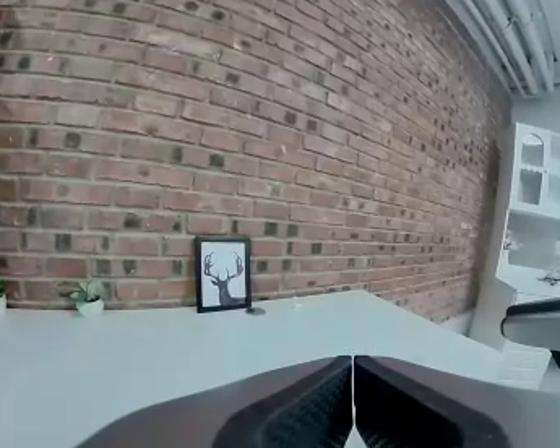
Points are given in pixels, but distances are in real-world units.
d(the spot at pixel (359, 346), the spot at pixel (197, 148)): 647mm
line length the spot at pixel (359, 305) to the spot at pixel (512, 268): 1674mm
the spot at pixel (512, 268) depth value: 1370mm
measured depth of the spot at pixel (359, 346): 519mm
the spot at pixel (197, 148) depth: 653mm
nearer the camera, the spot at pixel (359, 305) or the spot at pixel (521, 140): the spot at pixel (359, 305)
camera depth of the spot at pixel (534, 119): 1520mm
